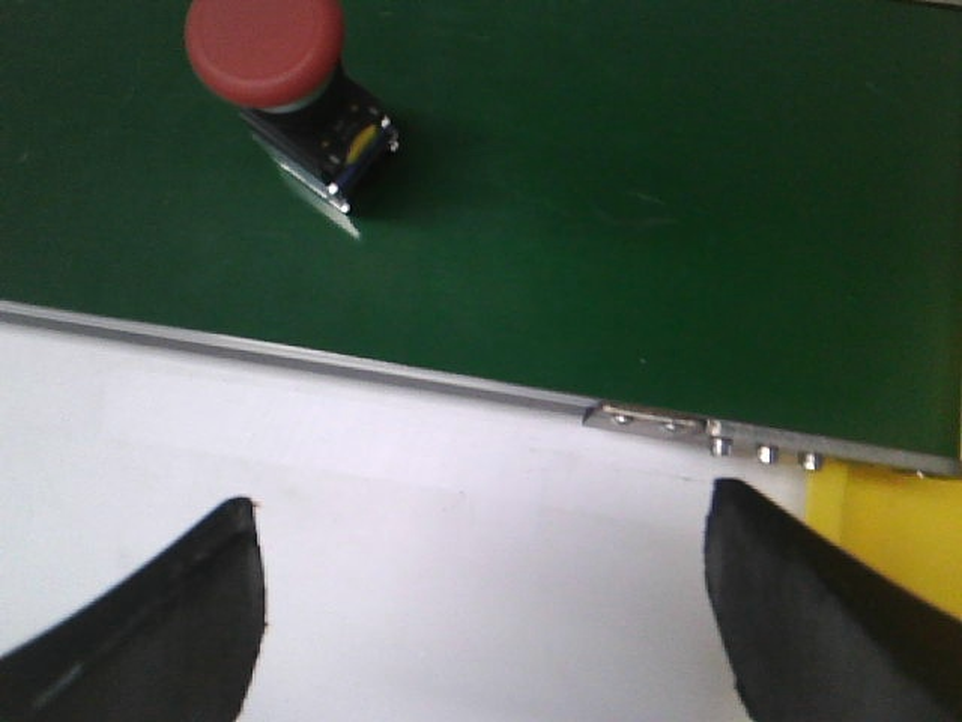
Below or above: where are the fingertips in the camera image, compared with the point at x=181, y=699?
The fingertips appear above the point at x=181, y=699 in the camera image.
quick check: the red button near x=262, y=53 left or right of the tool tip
Left for the red button near x=262, y=53.
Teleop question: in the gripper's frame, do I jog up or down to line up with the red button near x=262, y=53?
You'd move up.
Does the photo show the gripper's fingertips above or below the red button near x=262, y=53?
In the photo, the gripper's fingertips are below the red button near x=262, y=53.
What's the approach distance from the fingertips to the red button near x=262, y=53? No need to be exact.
8 centimeters in the pointing direction.
